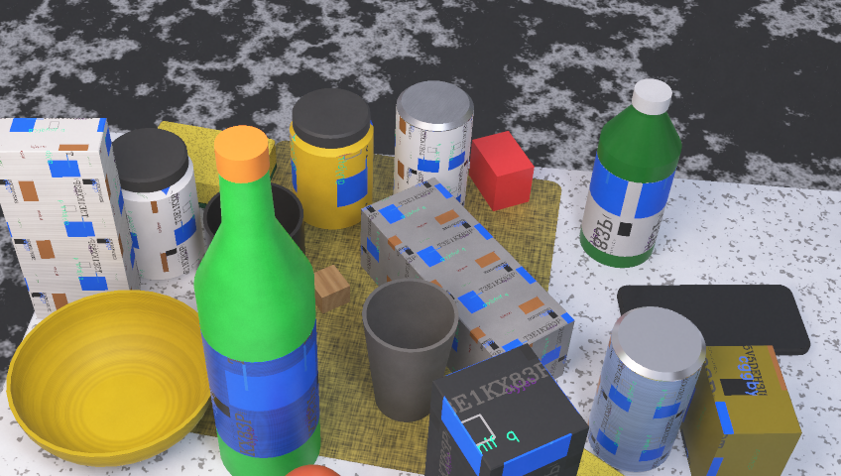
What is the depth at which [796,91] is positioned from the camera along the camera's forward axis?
2.614 m

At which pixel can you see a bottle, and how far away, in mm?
(632, 179), 905 mm

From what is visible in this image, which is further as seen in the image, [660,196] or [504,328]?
[660,196]

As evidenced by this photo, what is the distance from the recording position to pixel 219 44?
2.647 meters

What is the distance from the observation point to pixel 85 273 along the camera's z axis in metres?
0.874

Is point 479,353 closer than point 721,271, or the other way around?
point 479,353

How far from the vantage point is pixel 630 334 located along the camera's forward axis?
0.769m

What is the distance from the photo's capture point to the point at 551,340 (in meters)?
0.842

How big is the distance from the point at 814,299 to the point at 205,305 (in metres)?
0.553

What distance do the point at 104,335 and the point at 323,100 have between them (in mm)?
266

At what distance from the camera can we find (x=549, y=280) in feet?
3.170

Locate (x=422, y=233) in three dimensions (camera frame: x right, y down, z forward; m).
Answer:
(0.002, -0.004, 0.899)

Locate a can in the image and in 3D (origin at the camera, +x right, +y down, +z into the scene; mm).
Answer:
[645, 388], at (154, 103, 756)

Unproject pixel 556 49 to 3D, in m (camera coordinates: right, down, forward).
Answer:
(0.332, -0.460, 2.691)

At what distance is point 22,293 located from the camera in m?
2.081

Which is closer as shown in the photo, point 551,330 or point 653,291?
point 551,330

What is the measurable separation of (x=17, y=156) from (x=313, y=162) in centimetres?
24.6

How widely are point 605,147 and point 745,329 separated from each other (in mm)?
194

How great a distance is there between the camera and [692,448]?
0.829m
